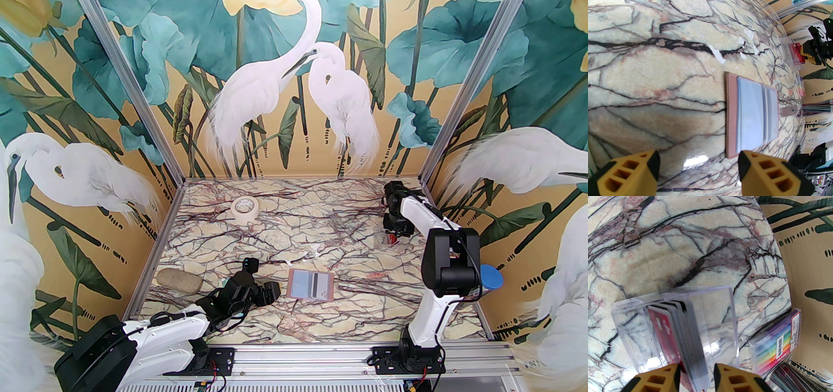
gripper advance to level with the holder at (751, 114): 6.4 centimeters
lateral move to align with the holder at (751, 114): 7.8 centimeters right
